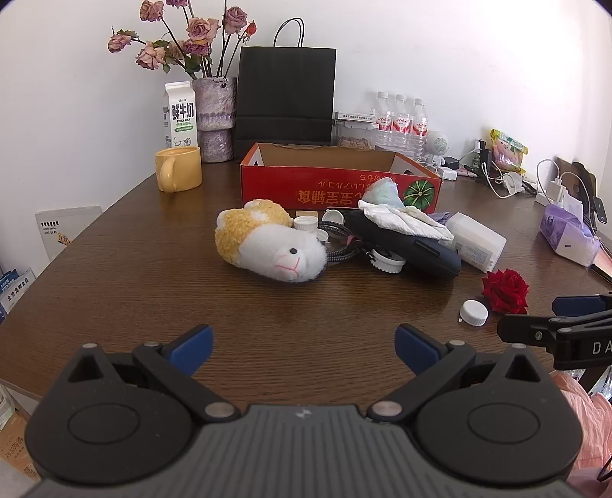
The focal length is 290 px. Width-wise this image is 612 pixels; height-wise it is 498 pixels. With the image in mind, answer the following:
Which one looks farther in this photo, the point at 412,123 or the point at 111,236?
the point at 412,123

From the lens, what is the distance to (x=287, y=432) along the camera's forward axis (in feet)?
0.170

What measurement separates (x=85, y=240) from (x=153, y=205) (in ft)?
0.478

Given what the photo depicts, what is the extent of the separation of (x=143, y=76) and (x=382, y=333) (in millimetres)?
940

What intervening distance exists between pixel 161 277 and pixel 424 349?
265mm

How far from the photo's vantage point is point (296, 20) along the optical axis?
0.601m

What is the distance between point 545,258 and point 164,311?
560 mm

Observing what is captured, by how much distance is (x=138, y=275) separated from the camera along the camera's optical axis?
27.5 cm

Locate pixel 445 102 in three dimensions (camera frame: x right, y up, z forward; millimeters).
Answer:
(467, 508, 764)

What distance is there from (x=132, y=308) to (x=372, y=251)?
0.252m

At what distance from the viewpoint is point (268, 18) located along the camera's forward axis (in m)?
0.612

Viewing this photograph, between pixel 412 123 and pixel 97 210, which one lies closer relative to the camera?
pixel 412 123

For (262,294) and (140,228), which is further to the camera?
(140,228)

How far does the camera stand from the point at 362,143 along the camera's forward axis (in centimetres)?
72.2

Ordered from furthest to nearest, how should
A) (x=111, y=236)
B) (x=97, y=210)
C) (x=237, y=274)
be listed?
1. (x=97, y=210)
2. (x=111, y=236)
3. (x=237, y=274)

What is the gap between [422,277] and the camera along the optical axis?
30.1 centimetres

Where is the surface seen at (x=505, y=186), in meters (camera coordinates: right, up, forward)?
(0.669, 0.229, 0.758)

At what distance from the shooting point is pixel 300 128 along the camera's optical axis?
0.696 metres

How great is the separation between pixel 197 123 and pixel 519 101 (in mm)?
1142

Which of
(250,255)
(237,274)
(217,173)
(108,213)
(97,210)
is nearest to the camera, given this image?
(250,255)

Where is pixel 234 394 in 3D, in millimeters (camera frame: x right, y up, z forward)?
(-46, -92, 171)

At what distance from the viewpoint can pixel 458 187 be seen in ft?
2.206

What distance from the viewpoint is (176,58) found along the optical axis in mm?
566
